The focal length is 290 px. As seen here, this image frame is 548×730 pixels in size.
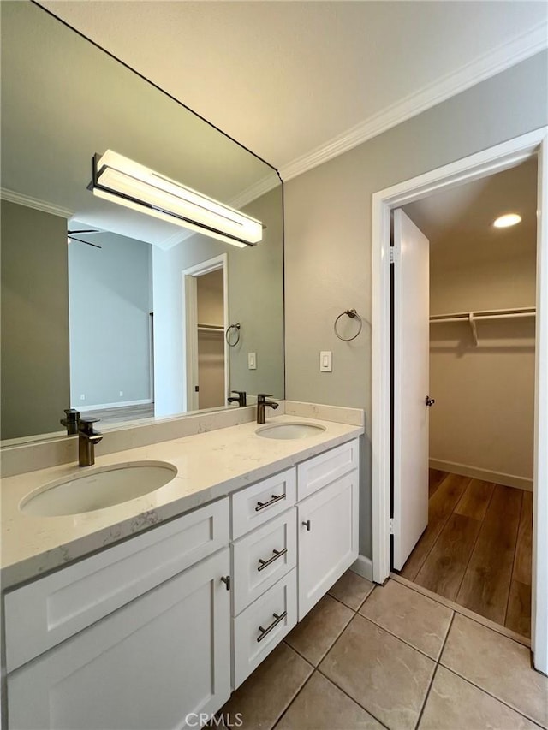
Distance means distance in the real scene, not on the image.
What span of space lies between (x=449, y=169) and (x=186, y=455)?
1.63 metres

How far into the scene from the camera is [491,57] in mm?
1140

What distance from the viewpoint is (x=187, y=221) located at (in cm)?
144

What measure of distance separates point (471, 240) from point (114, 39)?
8.42 feet

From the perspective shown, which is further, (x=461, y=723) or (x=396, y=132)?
(x=396, y=132)

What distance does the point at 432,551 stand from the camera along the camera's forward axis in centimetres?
180

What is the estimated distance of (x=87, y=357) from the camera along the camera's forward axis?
1.14 meters

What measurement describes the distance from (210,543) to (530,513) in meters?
2.58

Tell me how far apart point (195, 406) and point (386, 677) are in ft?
4.37

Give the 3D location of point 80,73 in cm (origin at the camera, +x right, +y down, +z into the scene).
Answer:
(-75, -113, 113)

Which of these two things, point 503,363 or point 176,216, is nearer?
point 176,216

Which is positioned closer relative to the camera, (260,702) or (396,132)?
(260,702)

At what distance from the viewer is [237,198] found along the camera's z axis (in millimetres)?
1686

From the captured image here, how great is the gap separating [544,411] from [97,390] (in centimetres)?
170

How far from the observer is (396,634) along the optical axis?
49.6 inches

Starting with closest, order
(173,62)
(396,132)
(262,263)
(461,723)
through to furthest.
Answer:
(461,723)
(173,62)
(396,132)
(262,263)

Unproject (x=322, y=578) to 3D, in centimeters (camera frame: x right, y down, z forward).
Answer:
(22, 95, 130)

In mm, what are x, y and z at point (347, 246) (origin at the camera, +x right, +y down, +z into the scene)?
(405, -658, 1610)

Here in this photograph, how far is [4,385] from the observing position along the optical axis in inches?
38.5

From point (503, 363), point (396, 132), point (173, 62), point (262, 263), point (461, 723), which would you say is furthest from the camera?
point (503, 363)

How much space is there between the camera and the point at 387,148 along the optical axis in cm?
145

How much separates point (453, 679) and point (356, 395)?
1143 mm

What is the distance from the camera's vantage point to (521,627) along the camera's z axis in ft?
4.20
